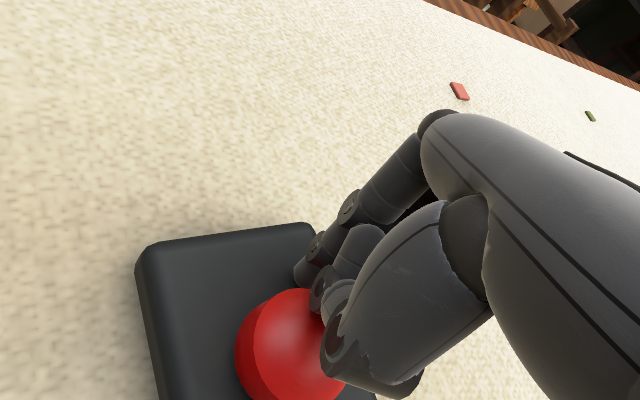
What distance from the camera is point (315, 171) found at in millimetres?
258

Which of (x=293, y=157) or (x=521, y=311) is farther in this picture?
(x=293, y=157)

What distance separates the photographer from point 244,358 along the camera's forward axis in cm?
13.9

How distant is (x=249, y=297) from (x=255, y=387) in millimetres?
39

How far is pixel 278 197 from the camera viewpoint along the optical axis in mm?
230

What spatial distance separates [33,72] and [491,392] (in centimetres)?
32.4

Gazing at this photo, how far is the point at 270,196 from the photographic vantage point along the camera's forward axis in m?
0.227

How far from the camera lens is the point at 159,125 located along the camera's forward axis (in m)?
0.208

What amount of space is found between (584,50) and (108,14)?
3483 mm

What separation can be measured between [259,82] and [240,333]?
0.596 feet

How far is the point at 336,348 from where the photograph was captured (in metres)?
0.104

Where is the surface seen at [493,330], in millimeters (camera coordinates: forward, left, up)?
(284, -130, -98)

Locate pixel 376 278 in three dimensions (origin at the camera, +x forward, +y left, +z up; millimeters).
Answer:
(94, -14, -19)

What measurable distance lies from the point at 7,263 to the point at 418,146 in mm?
159

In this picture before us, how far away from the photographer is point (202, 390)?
138 millimetres

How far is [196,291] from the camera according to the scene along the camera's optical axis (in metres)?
0.154

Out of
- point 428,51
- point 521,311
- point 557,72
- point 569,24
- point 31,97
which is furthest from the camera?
point 569,24

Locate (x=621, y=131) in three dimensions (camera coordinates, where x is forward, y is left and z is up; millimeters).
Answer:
(861, -684, 155)

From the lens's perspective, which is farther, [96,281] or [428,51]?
[428,51]

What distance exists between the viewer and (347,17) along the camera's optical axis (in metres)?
0.388

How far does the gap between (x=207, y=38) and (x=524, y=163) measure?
23.9 centimetres

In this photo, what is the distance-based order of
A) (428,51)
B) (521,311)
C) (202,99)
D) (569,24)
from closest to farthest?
1. (521,311)
2. (202,99)
3. (428,51)
4. (569,24)

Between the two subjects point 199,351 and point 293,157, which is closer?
point 199,351
